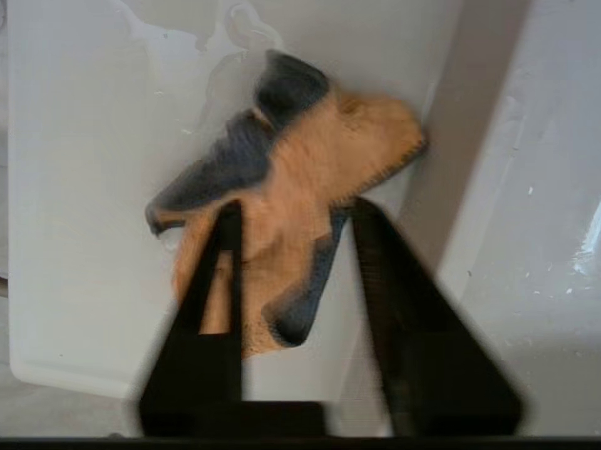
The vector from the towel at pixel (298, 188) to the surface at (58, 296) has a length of 16.8 cm.
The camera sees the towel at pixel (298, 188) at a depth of 18.7 cm.
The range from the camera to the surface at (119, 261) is 23.5 cm.
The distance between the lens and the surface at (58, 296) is 23.6 cm.
